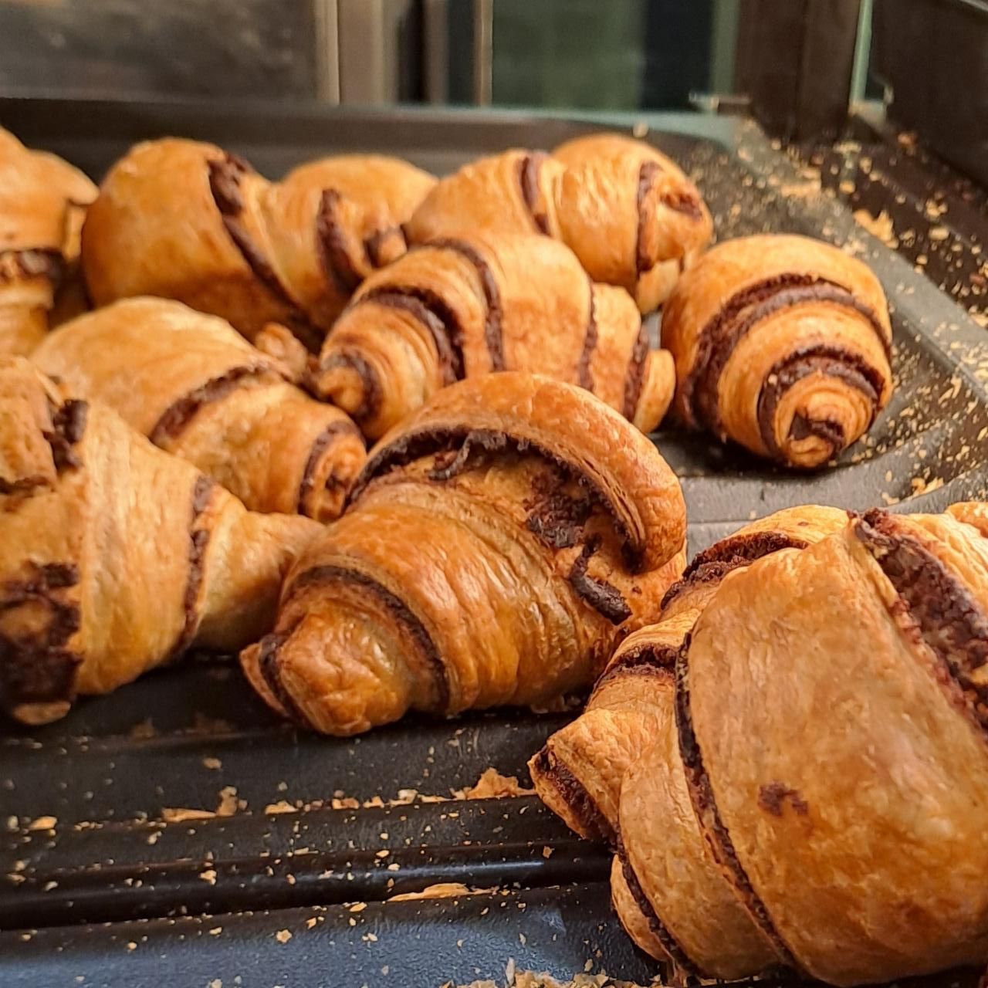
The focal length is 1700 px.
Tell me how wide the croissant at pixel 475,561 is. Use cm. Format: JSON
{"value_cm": 7.3}
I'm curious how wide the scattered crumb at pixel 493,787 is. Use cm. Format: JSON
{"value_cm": 0.7}
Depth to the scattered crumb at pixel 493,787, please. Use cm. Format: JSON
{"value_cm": 38.3}
